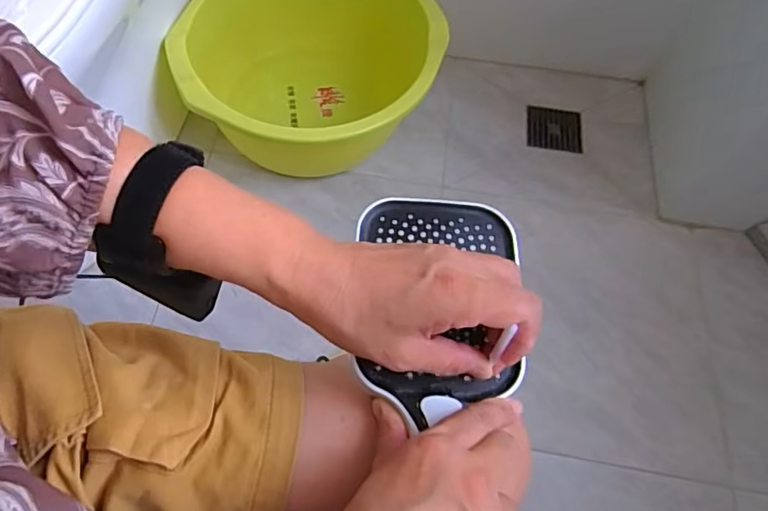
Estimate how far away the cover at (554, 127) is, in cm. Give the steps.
Edge pixels: (526, 130), (582, 130)
Physical size ~ 10.3 cm
Size in pixels = 582 - 526 = 56 px
Focal length ~ 550 px
Distance = focal length * physical size / size in pixels = 550 * 10.3 / 56 = 101.2 cm
